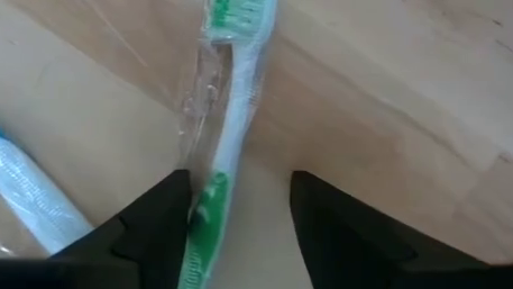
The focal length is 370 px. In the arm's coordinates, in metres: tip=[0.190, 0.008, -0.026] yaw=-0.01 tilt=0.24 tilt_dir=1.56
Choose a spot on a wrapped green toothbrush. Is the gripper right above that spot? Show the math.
Wrapped green toothbrush: pixel (229, 133)
Going straight down, the gripper lands at: (241, 185)
Error right in the image ≈ -0.005 m
Error up in the image ≈ 0.018 m
Image right, in the arm's axes = (cos(yaw), sin(yaw)) = (cos(-0.01), sin(-0.01)) = (1.000, -0.010)
Image up, in the arm's axes = (-sin(yaw), cos(yaw)) = (0.010, 1.000)
Move = error right * image right + error up * image up = -0.005 * (1.000, -0.010) + 0.018 * (0.010, 1.000) = (-0.005, 0.018) m
Goal = tip + move = (0.190, 0.008) + (-0.005, 0.018) = (0.185, 0.026) m
Length of the move = sqrt((-0.005)^2 + 0.018^2) = 0.019 m
Lined up (within 0.02 m)? 0.019 < 0.02, so yes
